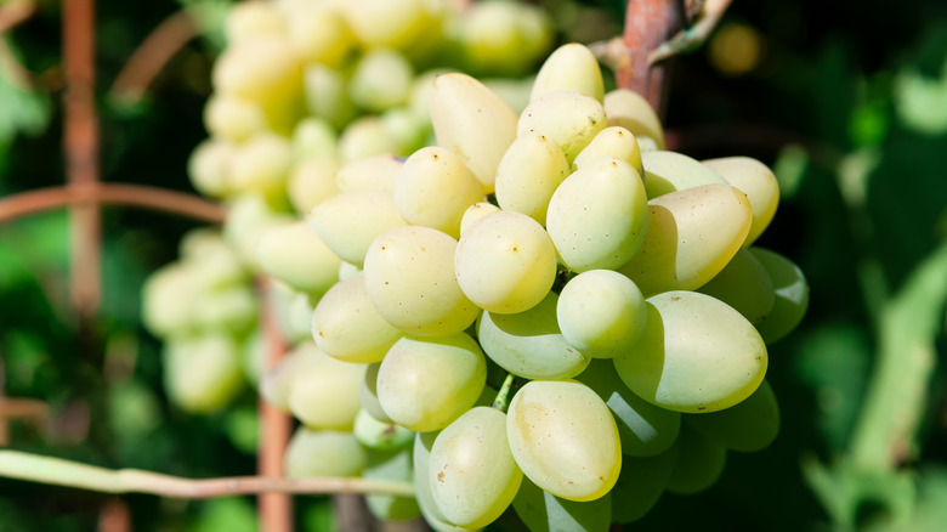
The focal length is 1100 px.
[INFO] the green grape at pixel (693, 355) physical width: 2.3 cm.
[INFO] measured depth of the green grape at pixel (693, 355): 21.2 cm.
